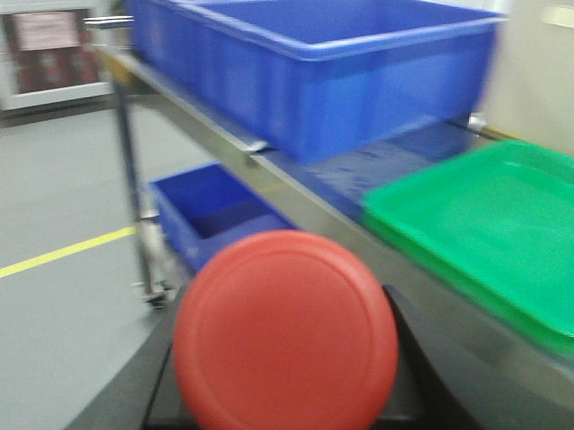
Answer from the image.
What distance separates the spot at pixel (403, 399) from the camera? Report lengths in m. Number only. 0.086
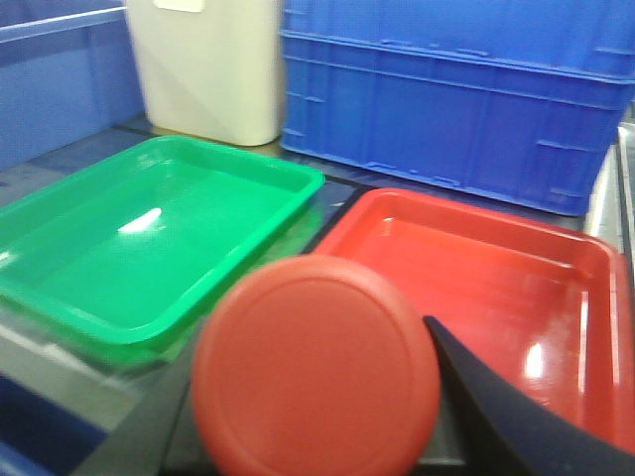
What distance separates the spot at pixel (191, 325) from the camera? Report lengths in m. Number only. 0.403
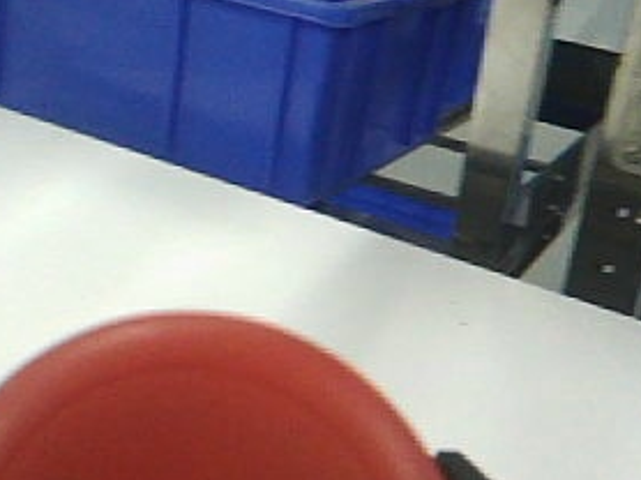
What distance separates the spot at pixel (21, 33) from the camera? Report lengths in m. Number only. 0.985
